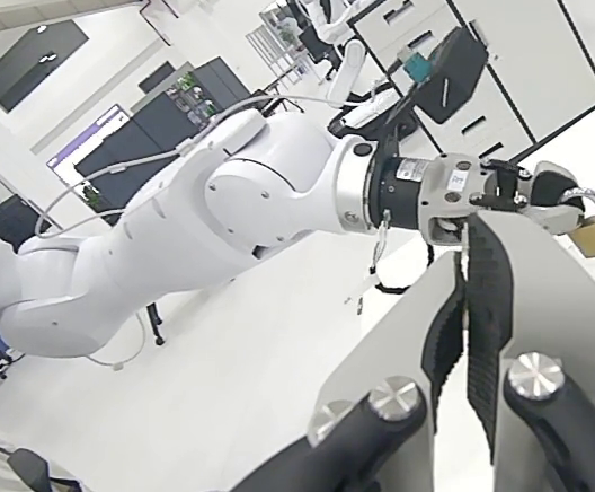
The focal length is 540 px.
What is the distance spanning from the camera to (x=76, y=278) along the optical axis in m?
0.53

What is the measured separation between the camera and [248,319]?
3.60 meters

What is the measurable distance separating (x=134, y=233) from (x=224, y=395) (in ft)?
8.63

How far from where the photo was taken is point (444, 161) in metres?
0.41

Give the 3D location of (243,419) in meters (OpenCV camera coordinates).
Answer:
(-0.228, 0.797, 2.638)

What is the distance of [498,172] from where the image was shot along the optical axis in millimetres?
406

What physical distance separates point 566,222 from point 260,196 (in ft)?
0.76

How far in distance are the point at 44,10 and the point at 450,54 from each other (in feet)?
23.72

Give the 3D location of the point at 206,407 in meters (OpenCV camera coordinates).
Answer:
(-0.452, 0.846, 3.037)

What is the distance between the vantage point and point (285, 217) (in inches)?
17.12

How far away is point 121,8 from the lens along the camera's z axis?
269.30 inches

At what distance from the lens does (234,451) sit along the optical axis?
97.14 inches

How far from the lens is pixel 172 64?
7055 millimetres

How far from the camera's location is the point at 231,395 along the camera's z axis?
9.607 feet

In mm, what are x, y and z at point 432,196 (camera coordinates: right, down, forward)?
(101, -38, 389)
